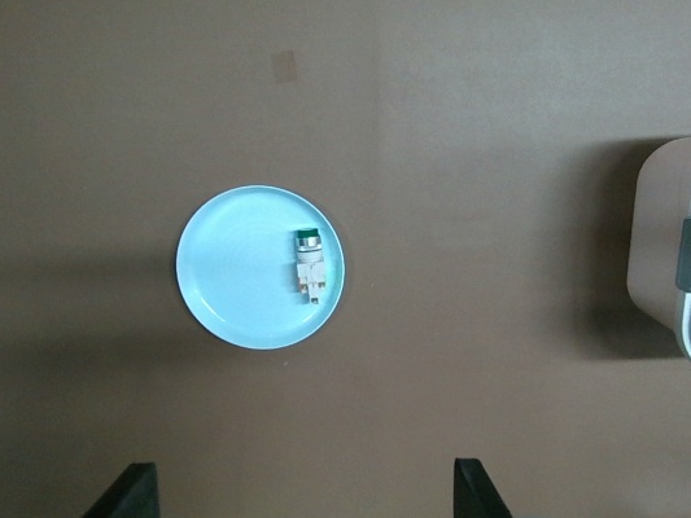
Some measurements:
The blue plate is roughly 0.186 m across.
